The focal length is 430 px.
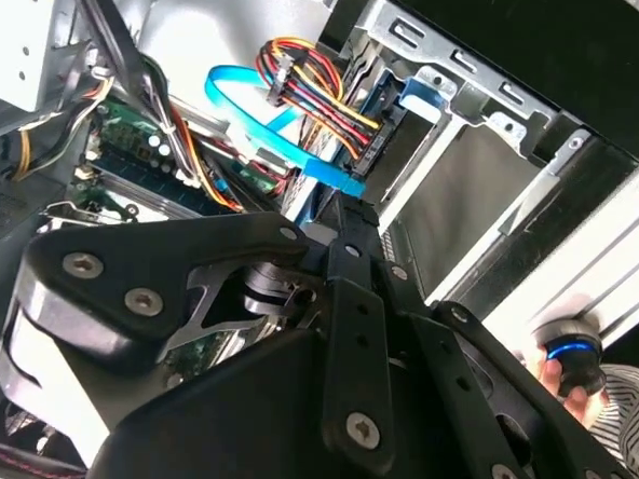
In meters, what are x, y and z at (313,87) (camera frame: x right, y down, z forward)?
(-0.003, -0.063, 0.179)

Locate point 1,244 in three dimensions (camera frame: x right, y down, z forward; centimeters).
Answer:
(-22.1, 0.3, 29.4)

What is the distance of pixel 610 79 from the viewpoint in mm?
147

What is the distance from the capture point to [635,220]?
0.37 m

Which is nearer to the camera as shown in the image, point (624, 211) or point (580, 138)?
point (580, 138)

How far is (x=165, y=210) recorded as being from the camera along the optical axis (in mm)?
348

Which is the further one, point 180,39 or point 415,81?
point 180,39

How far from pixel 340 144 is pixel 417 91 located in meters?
0.04

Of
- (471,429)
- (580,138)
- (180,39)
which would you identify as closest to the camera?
(471,429)

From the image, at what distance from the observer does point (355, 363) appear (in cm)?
7.6

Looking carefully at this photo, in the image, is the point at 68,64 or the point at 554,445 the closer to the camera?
the point at 554,445

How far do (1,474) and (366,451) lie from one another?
14.41 inches

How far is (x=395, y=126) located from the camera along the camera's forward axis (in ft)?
0.58

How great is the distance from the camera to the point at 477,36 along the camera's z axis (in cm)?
14.2

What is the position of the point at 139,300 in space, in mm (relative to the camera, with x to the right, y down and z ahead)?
(-30, 10, 72)

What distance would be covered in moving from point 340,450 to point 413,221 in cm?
28.1

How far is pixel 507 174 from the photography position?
0.757 ft

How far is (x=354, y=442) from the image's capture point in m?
0.06

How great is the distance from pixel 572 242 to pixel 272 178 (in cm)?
27.8

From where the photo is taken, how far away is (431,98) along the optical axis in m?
0.17

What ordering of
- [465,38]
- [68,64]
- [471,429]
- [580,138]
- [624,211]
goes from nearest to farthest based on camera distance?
[471,429]
[465,38]
[580,138]
[68,64]
[624,211]

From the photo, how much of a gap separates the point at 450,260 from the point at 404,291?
14.9 centimetres
